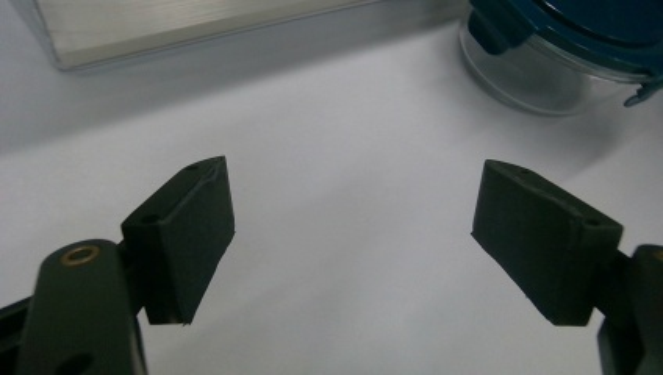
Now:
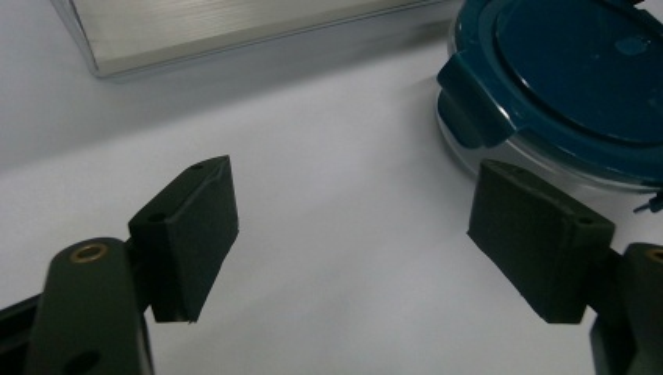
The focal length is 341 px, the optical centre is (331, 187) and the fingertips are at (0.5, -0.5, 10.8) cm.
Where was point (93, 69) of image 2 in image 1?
[54, 61]
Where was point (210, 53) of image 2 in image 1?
[181, 45]
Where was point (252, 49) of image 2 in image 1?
[226, 40]
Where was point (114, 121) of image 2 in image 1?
[79, 114]
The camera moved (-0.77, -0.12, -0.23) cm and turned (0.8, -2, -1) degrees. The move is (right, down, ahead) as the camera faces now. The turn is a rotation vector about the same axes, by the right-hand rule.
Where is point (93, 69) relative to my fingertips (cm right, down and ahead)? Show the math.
Match in image 1: (54, 61)
Lens distortion: small
Corrected for the turn = (54, 61) rotated by (-0.8, 2, 1) degrees = (77, 65)
Parallax in x = 77 - 93 = -16 px
Pixels from centre = 77 - 331 = -254 px
Depth = (focal length × move right - pixels from centre × move ahead) / parallax = (341 × (-0.77) - (-254) × (-0.23)) / (-16) = (-262.57 - 58.42) / (-16) = -320.99 / (-16) = 20.1 cm
Right of the camera ≈ -14.3 cm
Down from the camera ≈ -7.1 cm
Offset = (right, down, depth) - fingertips = (-14.3, -7.1, 20.1) - (0.5, -0.5, 10.8) = (-14.8, -6.6, 9.3) cm
Is that point where the fingertips would close? no
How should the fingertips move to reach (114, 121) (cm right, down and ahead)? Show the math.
Match in image 1: (79, 114)
Lens distortion: small, but there's too little parallax to triangulate reliably
Depth by eye ≈ 19.2 cm
Right of the camera ≈ -12.4 cm
Down from the camera ≈ -3.8 cm
Offset = (right, down, depth) - fingertips = (-12.4, -3.8, 19.2) - (0.5, -0.5, 10.8) = (-12.9, -3.3, 8.4) cm
Is that point where the fingertips would close? no
